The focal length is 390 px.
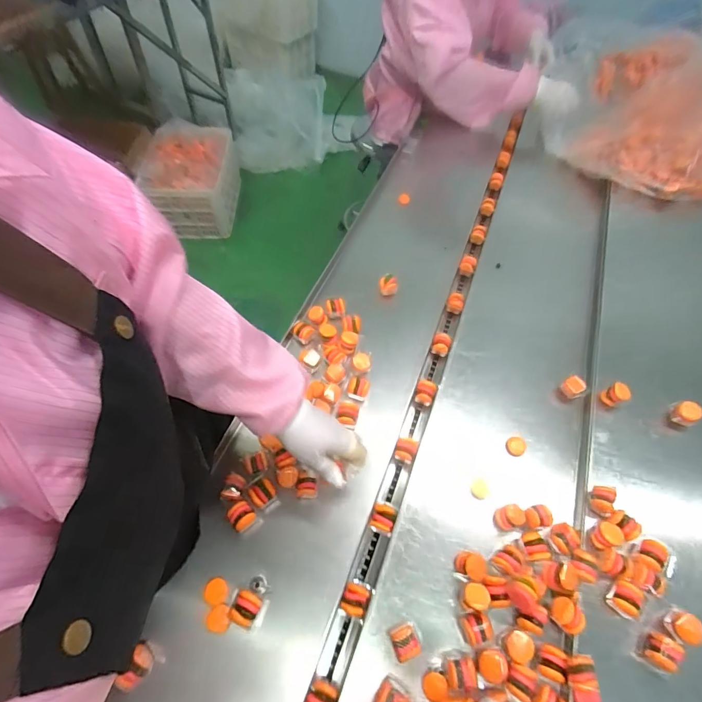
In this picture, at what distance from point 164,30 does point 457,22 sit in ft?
6.002

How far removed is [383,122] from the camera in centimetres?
119.5

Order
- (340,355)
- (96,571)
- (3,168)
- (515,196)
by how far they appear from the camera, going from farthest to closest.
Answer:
(515,196)
(340,355)
(96,571)
(3,168)

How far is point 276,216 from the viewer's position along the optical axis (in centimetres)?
217.5

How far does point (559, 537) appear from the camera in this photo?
49.6cm

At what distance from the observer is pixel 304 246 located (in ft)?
7.125

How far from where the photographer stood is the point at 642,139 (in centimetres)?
81.1

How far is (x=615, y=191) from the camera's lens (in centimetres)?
87.0

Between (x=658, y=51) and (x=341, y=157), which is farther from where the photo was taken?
(x=341, y=157)

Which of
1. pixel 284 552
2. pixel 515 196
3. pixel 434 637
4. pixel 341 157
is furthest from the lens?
pixel 341 157

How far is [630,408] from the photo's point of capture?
61.9 cm

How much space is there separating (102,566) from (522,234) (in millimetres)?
1059

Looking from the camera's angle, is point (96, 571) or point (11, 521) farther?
point (96, 571)

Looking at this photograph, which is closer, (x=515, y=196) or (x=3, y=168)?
(x=3, y=168)

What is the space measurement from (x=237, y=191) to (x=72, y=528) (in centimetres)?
206.4

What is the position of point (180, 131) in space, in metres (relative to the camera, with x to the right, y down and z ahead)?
(-0.774, -0.997, 1.813)

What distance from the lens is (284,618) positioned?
1.615 feet

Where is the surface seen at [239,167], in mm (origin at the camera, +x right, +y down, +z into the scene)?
(-595, -977, 2128)

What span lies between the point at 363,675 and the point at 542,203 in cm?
99.4

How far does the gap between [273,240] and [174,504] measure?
205.7 centimetres

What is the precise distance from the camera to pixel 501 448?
0.588 m

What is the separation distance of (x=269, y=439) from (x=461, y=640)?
342 millimetres

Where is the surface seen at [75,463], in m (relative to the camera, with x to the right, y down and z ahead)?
(-0.155, 0.063, 0.222)
